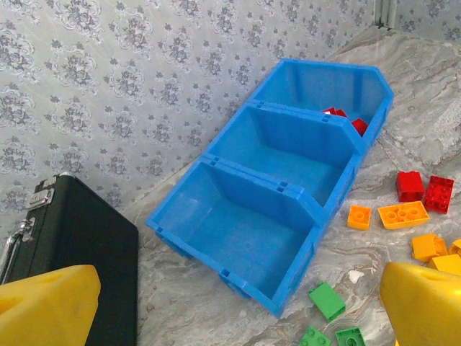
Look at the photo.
**Question:** Which way should the black case at x=75, y=230 slide to reach the farther side edge of the photo, right or left?
A: left
B: right
**Answer:** B: right

**Question:** In a list sorted by increasing x-coordinate, would an object exactly at the image centre come after or before the black case at x=75, y=230?
A: after
B: before
**Answer:** A: after

